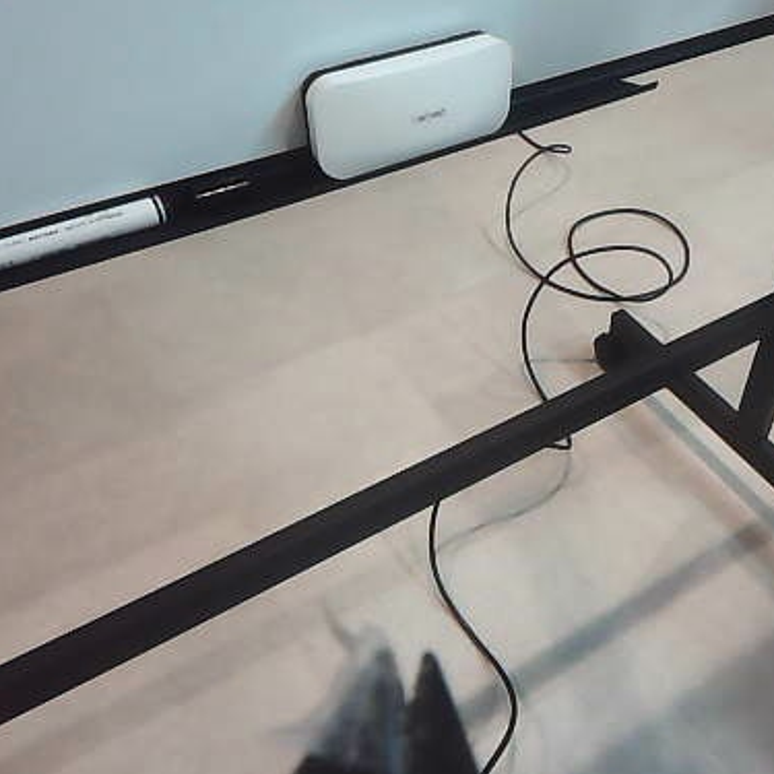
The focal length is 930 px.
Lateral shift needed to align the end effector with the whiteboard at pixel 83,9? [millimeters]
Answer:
Left by 185 millimeters.
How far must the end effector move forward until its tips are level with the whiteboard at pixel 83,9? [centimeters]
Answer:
38.4 centimeters.
